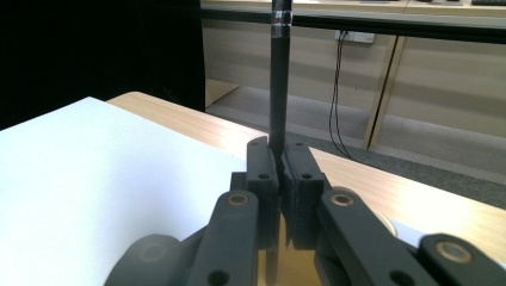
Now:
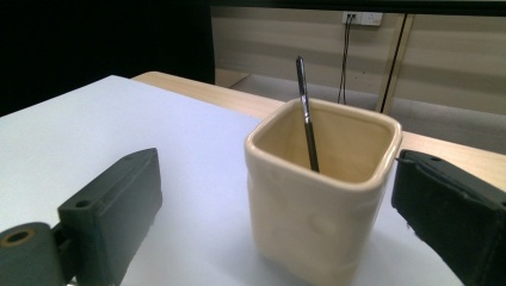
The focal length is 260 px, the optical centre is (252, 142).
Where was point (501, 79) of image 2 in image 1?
[492, 100]
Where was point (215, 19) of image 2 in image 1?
[206, 30]
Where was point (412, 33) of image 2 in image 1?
[404, 52]
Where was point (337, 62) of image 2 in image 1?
[329, 77]
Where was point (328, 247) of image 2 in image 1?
out of view
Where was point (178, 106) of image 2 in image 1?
[154, 140]
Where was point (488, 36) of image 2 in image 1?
[479, 58]
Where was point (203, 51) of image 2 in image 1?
[193, 63]
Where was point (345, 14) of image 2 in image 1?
[338, 31]
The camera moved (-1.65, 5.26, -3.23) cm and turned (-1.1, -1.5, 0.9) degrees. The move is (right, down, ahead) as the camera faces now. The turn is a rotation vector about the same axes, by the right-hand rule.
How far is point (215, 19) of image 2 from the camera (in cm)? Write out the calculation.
Same point in image 1: (206, 30)
Lens distortion: small
Corrected for the turn = (206, 30) rotated by (1.1, 1.5, -0.9) degrees = (211, 25)
Disparity in y = 25 - 19 = 6 px, too small to triangulate
Depth ≈ 161.0 cm
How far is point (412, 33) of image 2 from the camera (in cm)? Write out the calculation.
Same point in image 1: (404, 52)
Lens distortion: small
Corrected for the turn = (404, 52) rotated by (1.1, 1.5, -0.9) degrees = (413, 42)
Disparity in y = 42 - 33 = 9 px, too small to triangulate
Depth ≈ 113.8 cm
